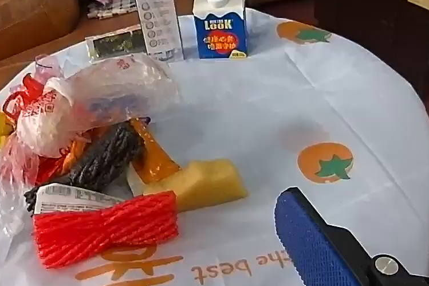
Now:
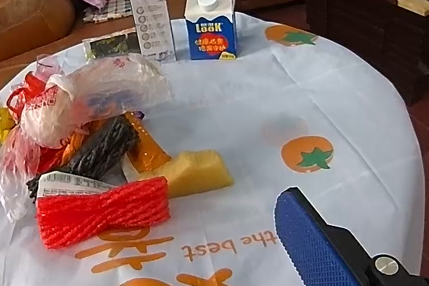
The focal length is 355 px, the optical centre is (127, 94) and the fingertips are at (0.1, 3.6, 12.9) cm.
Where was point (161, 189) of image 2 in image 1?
[169, 205]
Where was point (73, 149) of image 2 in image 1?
[74, 158]
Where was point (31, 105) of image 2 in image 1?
[28, 111]
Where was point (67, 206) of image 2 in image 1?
[66, 223]
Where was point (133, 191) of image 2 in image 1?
[138, 207]
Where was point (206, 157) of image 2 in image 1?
[218, 167]
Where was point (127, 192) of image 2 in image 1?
[132, 208]
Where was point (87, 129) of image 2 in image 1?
[89, 137]
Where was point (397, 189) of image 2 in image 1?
[422, 201]
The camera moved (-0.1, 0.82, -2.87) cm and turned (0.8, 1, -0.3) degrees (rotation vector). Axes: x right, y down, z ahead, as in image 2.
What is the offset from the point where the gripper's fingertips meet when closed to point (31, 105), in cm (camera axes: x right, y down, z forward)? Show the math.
In image 1: (28, 111)
Lens distortion: small
With the camera's turn undone = (28, 111) rotated by (-0.8, -1, 0.3) degrees = (21, 116)
Disparity in y = 116 − 105 = 11 px
Pixels from centre = 116 − 94 = 22 px
Depth = (focal length × move down − pixels from centre × move ahead) ÷ disparity = (355 × 0.82 − 22 × (-2.87)) ÷ 11 = (291.1 − (-63.14)) ÷ 11 = 354.24 ÷ 11 = 32.2 cm
Right of the camera ≈ -8.9 cm
Down from the camera ≈ 1.0 cm
From the fingertips = (right, down, depth) − fingertips = (-8.9, 1.0, 32.2) − (0.1, 3.6, 12.9) = (-9.0, -2.6, 19.3) cm
Between the fingers? no
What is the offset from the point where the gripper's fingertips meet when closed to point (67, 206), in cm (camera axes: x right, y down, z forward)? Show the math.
In image 1: (66, 223)
Lens distortion: too large to triangulate
Depth ≈ 27.0 cm
Right of the camera ≈ -4.8 cm
Down from the camera ≈ 8.9 cm
From the fingertips = (right, down, depth) − fingertips = (-4.8, 8.9, 27.0) − (0.1, 3.6, 12.9) = (-4.9, 5.3, 14.1) cm
Between the fingers? no
